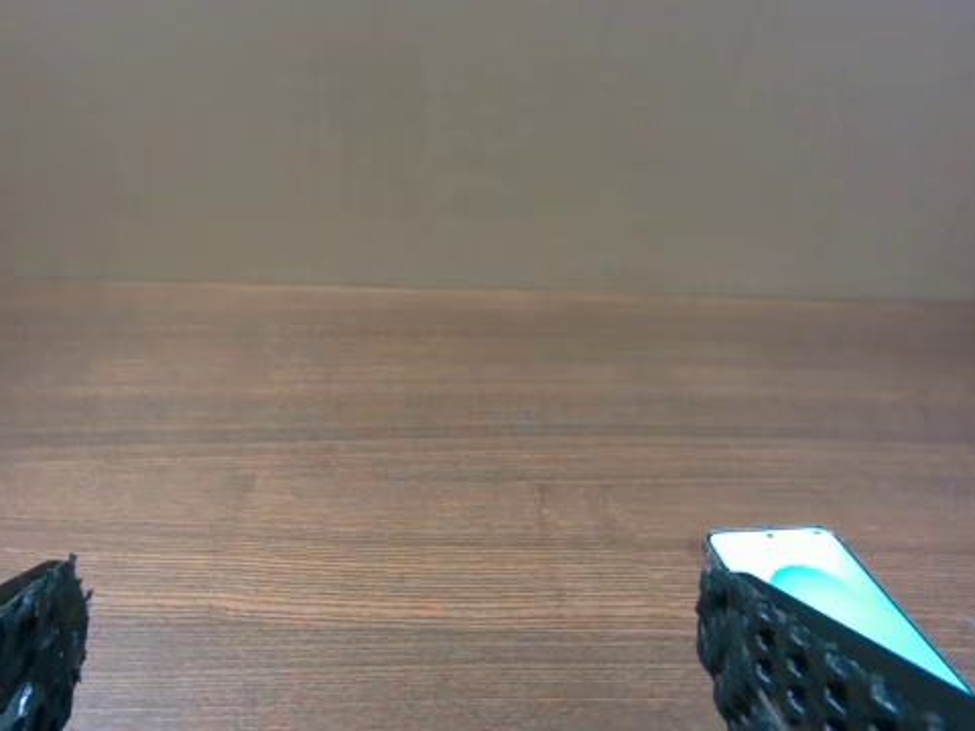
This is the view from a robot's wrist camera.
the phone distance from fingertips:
0.312 metres
